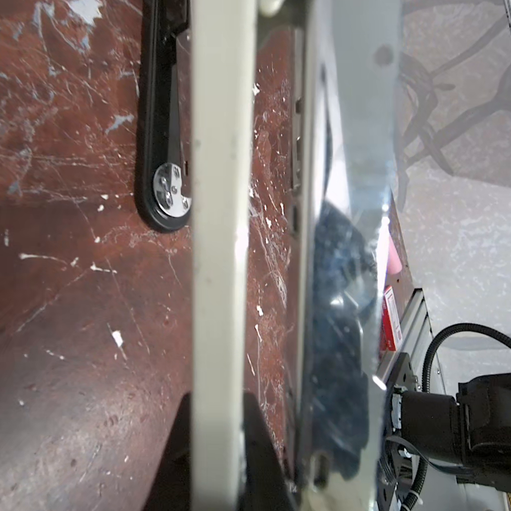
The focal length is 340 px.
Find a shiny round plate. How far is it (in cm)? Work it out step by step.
Pixel: (172, 191)
Edge pixels: (163, 164), (177, 217)
Size in pixels = √((177 − 163)² + (217 − 164)²) = 55 px
Actual size ≈ 2.9 cm
Distance = focal length × actual size ÷ size in pixels = 340 × 2.9 ÷ 55 = 17.9 cm
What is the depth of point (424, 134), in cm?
62.1
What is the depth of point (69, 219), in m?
0.15
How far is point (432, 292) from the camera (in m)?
0.65
